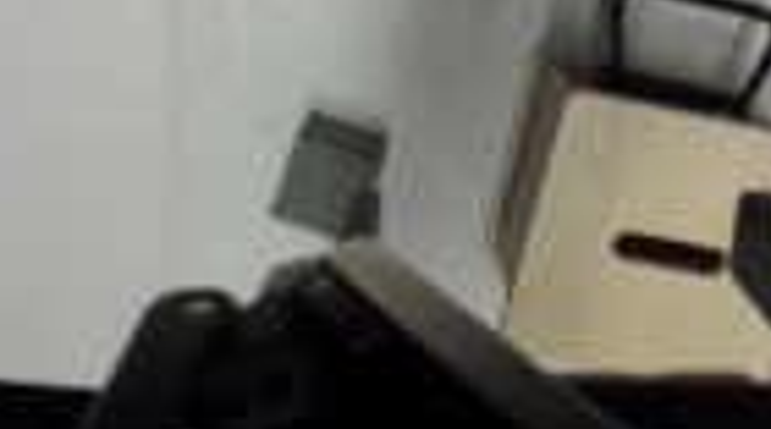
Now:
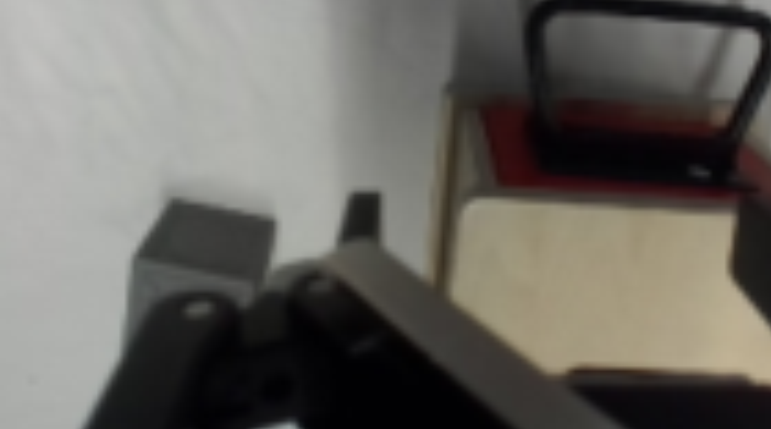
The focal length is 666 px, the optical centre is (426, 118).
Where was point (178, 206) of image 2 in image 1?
[317, 117]
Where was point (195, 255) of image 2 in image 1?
[337, 145]
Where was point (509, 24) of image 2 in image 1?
[589, 10]
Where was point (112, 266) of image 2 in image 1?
[252, 162]
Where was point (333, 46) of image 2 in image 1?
[458, 7]
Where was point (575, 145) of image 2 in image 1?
[637, 85]
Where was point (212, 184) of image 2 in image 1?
[344, 103]
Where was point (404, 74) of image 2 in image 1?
[506, 35]
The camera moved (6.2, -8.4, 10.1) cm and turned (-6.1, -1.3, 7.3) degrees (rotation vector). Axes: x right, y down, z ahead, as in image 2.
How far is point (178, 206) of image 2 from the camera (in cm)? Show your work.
In image 1: (317, 117)
Lens distortion: small
With the camera's turn undone = (317, 117) rotated by (6.1, 1.3, -7.3) degrees = (328, 59)
Disparity in x = 328 - 178 = 150 px
Pixels from centre = 328 - 426 = -98 px
Depth = (focal length × move right - pixels from centre × move ahead) / disparity = (666 × 6.2 - (-98) × 10.1) / 150 = (4129.2 - (-989.8)) / 150 = 5119 / 150 = 34.1 cm
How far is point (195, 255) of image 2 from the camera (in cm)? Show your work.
In image 1: (337, 145)
Lens distortion: small
With the camera's turn undone = (337, 145) rotated by (6.1, 1.3, -7.3) degrees = (352, 84)
Disparity in y = 84 - 255 = -171 px
Pixels from centre = 84 - 118 = -34 px
Depth = (focal length × move down - pixels from centre × move ahead) / disparity = (666 × (-8.4) - (-34) × 10.1) / (-171) = (-5594.4 - (-343.4)) / (-171) = -5251 / (-171) = 30.7 cm
